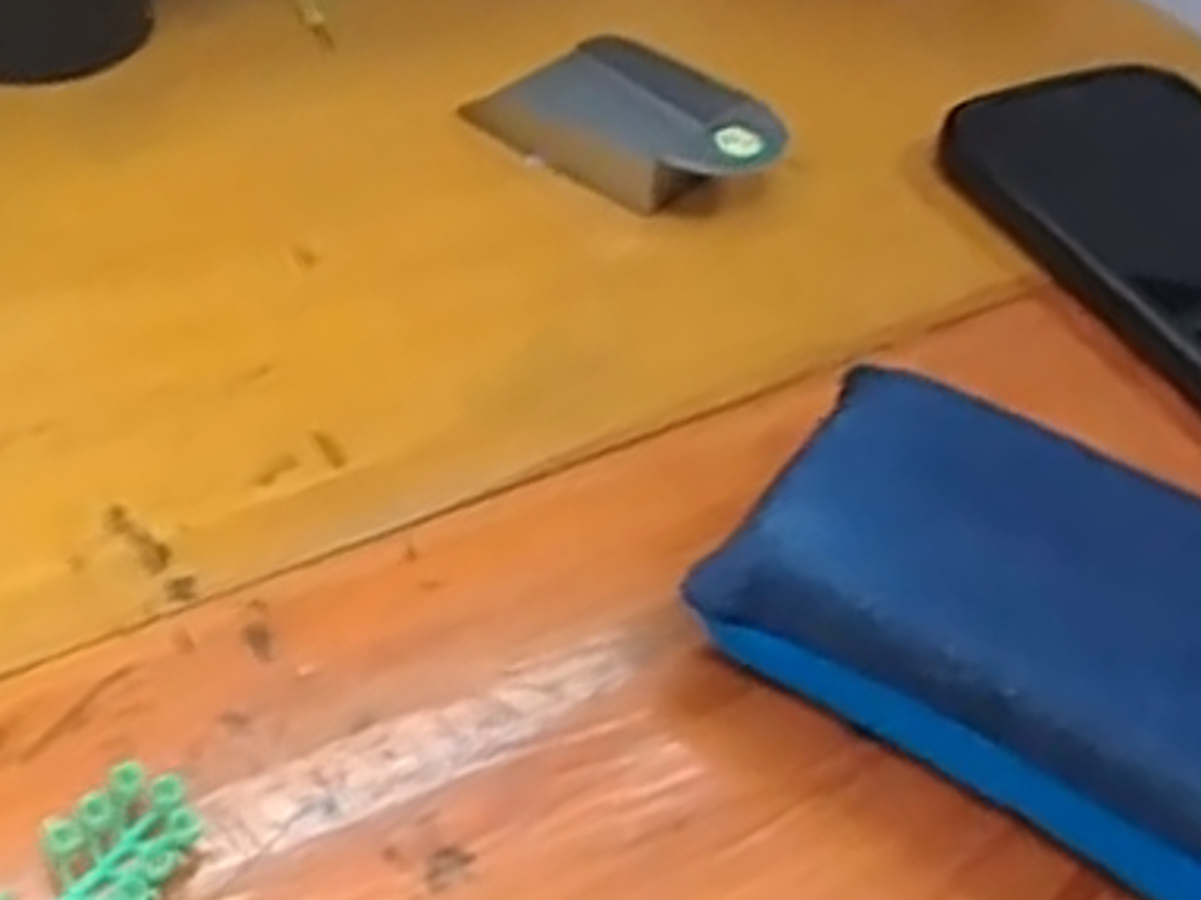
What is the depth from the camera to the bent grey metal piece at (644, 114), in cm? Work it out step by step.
Opposite edges: (465, 107), (786, 149)
Actual size across the line of sight ~ 8.1 cm
Size in the image = sqrt((786 - 465)**2 + (149 - 107)**2) = 324 px
Focal length ~ 1870 px
Depth = focal length * actual size / size in the image = 1870 * 8.1 / 324 = 46.8 cm
